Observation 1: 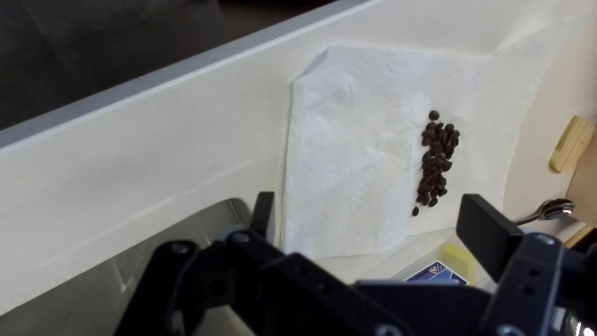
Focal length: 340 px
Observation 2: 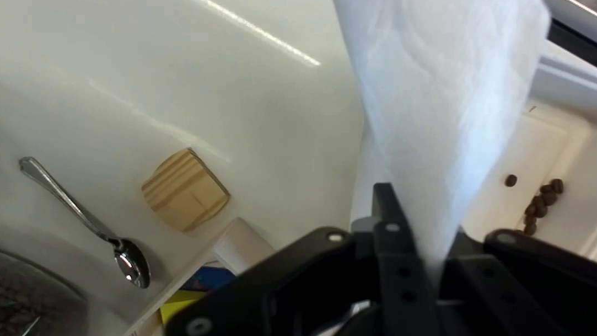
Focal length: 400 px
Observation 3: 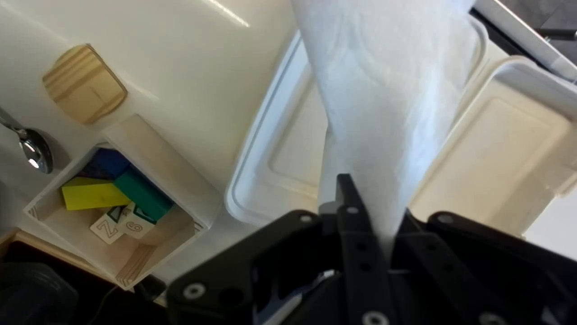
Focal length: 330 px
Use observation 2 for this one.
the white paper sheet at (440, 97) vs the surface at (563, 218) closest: The white paper sheet at (440, 97)
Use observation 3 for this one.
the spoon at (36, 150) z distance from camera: 34.9 centimeters
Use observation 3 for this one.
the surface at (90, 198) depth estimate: 35.7 centimeters
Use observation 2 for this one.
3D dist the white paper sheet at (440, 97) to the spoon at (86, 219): 37.3 centimeters
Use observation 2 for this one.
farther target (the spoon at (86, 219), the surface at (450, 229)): The spoon at (86, 219)
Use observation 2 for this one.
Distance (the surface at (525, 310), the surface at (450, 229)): 4.5 centimeters
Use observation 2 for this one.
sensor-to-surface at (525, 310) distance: 8.1 centimeters
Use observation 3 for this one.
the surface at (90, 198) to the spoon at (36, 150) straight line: 7.4 centimeters
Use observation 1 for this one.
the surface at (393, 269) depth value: 36.9 centimeters
